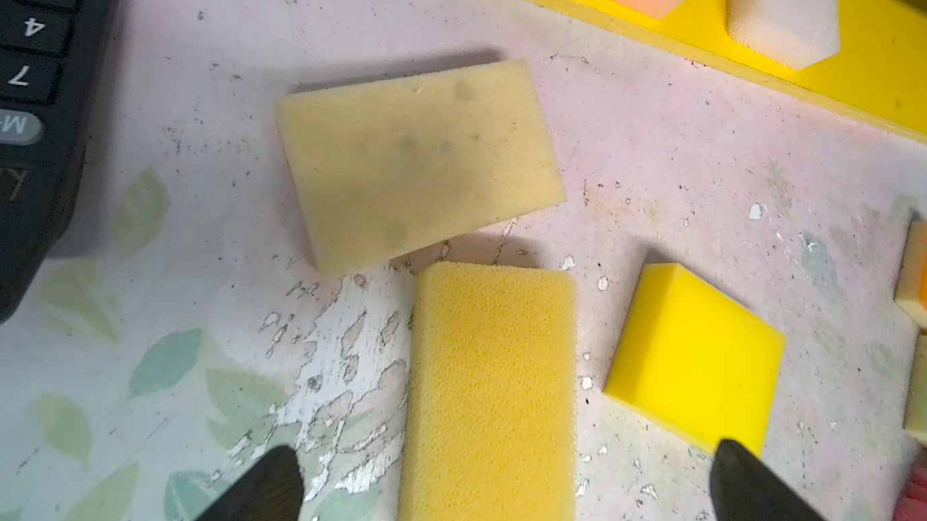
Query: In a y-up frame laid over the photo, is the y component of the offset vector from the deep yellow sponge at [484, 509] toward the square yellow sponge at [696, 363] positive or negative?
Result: positive
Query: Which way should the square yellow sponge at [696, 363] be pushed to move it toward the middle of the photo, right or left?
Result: left
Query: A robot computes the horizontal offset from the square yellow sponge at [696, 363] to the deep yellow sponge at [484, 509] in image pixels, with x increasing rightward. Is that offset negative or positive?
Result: negative
